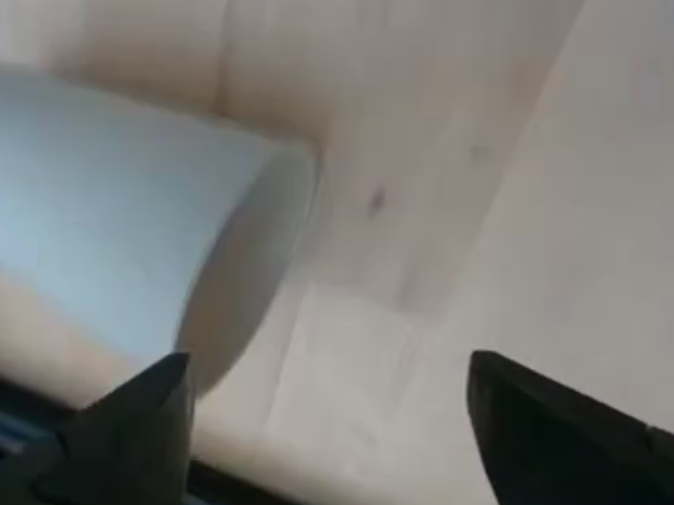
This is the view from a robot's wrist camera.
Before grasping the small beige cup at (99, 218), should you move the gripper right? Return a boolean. false
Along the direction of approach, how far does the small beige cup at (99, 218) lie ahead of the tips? Roughly 4.1 cm ahead of the tips.
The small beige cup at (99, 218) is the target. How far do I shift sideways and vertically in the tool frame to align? It's 5.3 cm to the left and 2.0 cm up in the gripper's frame.
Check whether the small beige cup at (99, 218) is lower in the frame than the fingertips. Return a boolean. False.
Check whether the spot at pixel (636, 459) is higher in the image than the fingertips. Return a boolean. False.
